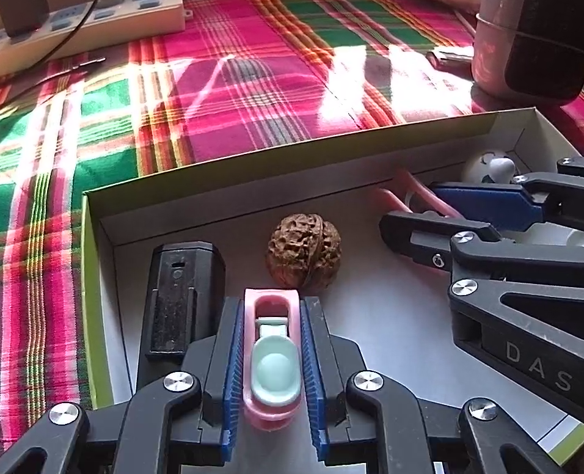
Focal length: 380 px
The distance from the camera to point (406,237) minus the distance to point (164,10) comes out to -11 centimeters.
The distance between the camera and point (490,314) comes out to 8 centimeters.
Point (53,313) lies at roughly 13 centimeters from the camera.
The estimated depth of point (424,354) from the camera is 13 centimeters.
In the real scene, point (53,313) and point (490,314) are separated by 15 centimeters, point to point.
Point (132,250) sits 15 centimeters from the camera.
